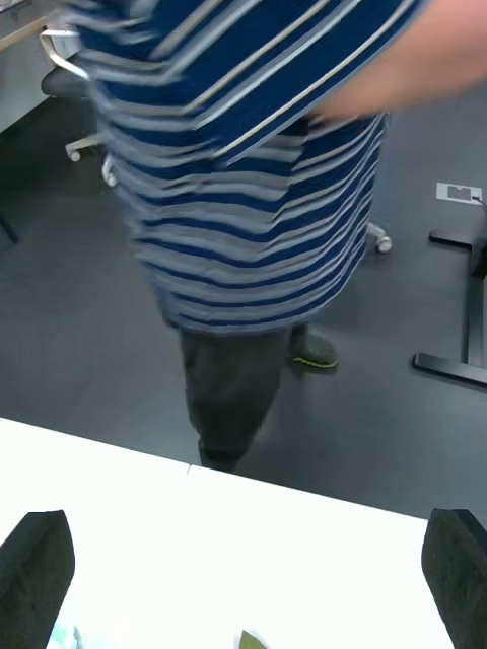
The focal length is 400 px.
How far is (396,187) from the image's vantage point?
2106mm

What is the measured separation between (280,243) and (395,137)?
2442 millimetres

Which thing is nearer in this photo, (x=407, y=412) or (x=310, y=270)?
(x=310, y=270)

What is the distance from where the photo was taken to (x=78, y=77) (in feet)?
6.049

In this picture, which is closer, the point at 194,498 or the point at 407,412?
the point at 194,498

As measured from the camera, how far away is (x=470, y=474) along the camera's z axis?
1.184 m

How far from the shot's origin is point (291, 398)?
1391 millimetres

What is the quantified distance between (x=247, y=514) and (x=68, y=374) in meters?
1.207

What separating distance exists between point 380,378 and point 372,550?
1.044 meters

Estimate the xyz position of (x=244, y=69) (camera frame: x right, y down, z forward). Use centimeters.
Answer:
(0.3, -15.4, 23.6)

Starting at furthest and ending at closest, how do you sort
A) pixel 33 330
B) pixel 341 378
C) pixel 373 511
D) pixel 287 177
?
1. pixel 33 330
2. pixel 341 378
3. pixel 373 511
4. pixel 287 177

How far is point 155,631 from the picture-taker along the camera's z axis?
398 mm

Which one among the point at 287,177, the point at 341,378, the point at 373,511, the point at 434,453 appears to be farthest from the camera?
the point at 341,378

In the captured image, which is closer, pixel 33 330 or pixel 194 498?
pixel 194 498

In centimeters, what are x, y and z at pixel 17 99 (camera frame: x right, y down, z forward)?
(-148.8, -152.7, 266.0)

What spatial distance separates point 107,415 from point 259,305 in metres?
1.035

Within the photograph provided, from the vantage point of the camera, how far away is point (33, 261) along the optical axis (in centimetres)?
187.9

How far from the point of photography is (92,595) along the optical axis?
1.377 feet

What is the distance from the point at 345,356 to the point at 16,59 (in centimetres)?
283.3

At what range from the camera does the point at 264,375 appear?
2.299 ft

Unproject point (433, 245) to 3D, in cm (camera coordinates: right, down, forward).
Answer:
(89.3, -36.6, 181.3)

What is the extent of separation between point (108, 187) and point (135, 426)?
4.834 ft

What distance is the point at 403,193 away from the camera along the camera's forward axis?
207.1 centimetres
